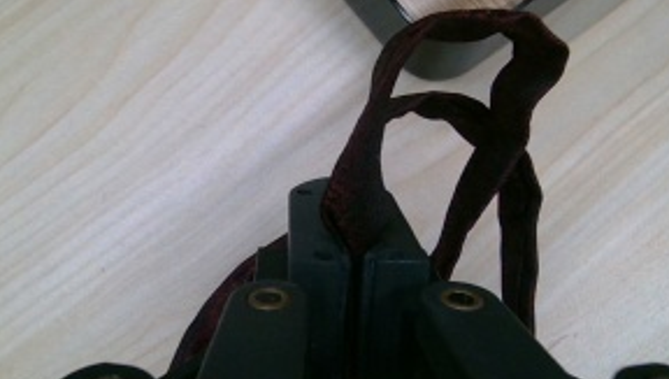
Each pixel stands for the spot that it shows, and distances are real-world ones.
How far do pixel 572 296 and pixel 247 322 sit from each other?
0.14m

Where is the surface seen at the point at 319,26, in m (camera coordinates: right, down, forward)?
(-0.006, -0.062, 0.197)

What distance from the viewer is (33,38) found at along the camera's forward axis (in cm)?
19.9

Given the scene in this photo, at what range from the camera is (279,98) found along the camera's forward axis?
0.625 ft

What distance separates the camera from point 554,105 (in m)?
0.19

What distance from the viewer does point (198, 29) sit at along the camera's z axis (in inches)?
7.81

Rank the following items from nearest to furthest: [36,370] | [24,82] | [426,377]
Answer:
1. [426,377]
2. [36,370]
3. [24,82]

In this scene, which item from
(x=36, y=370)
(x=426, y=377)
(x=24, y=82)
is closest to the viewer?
(x=426, y=377)

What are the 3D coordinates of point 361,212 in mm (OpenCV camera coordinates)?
(5, 4, 94)

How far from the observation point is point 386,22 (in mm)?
176

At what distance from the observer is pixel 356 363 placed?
0.09 metres

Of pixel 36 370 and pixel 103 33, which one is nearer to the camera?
pixel 36 370

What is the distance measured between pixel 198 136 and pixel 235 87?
23mm

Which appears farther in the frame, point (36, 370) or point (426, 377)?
point (36, 370)

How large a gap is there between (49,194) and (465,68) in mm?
160

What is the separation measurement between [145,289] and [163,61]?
8.8 centimetres

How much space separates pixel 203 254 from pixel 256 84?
2.62 inches

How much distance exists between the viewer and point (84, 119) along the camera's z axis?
7.50 inches

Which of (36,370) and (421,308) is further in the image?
(36,370)

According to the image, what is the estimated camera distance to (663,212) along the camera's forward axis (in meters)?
0.18

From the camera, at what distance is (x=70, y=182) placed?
185 mm

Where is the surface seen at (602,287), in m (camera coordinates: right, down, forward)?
(0.090, 0.033, 0.172)

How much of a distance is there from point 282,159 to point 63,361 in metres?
0.11
